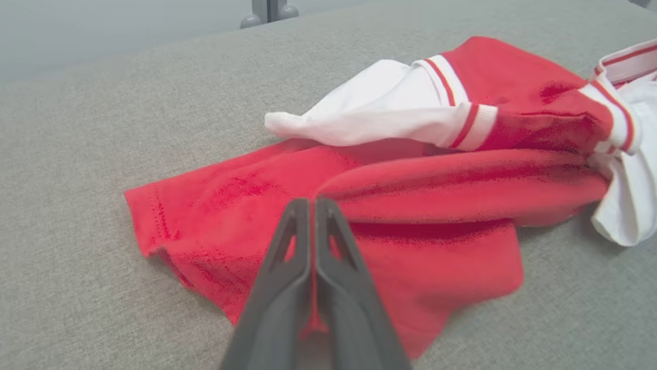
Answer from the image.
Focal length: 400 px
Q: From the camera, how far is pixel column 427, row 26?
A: 405 mm
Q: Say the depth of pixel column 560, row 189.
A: 200 mm
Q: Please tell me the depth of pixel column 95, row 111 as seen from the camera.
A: 284 mm
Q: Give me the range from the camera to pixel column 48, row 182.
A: 232 mm
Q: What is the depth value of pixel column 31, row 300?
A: 184 mm
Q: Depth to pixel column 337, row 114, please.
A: 220 mm
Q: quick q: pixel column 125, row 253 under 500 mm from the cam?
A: yes
